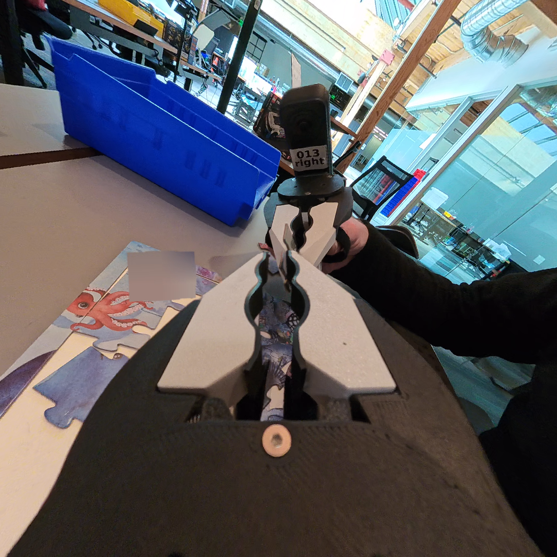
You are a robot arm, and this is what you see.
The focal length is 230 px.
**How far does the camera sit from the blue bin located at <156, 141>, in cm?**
Approx. 31.4 cm.

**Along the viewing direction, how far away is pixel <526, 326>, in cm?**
Approx. 31.6 cm.

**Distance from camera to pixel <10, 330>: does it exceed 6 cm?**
Yes.

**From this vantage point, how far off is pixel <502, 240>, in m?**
Approx. 3.210 m.

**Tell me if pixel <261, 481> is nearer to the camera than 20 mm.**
No.

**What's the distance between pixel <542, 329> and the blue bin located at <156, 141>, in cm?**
Approx. 56.7 cm.

